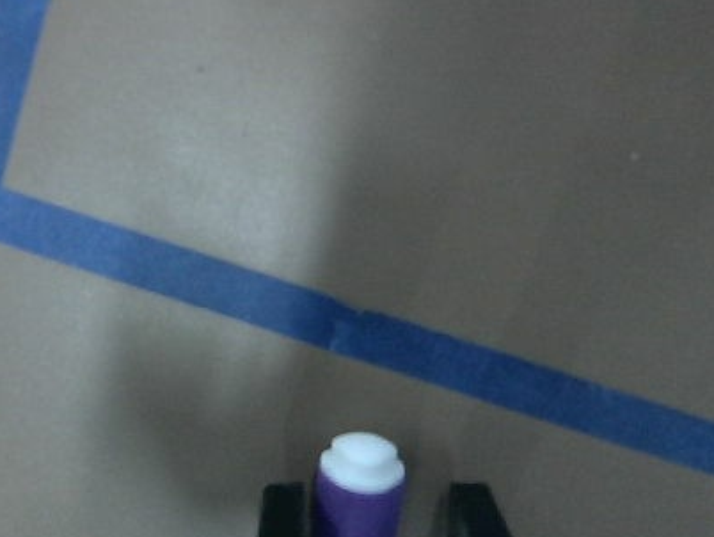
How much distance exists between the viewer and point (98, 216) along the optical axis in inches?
6.14

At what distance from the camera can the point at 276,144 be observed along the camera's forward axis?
0.153 m

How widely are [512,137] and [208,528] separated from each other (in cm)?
10.1

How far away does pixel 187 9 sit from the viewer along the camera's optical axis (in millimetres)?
146

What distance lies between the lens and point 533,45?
148 millimetres

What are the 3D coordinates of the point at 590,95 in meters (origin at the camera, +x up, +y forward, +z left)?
(0.031, 0.151, -0.042)

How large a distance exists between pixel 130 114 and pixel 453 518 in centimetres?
9.6

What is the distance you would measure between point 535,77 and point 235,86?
5.4 cm

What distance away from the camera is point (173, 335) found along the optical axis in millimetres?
163

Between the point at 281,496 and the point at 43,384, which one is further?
the point at 43,384

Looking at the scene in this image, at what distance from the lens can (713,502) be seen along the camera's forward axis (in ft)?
0.571

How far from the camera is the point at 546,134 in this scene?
0.501 ft

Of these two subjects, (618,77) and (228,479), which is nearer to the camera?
(618,77)

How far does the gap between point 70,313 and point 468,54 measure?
91mm

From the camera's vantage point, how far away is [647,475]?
17.2cm

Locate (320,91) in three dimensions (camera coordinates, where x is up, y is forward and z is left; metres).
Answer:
(0.032, 0.150, 0.007)

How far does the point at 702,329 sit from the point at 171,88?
0.111 meters

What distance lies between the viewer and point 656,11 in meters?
0.147

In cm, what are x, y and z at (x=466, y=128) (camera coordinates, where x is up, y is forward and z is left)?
(2.6, 15.2, -2.0)
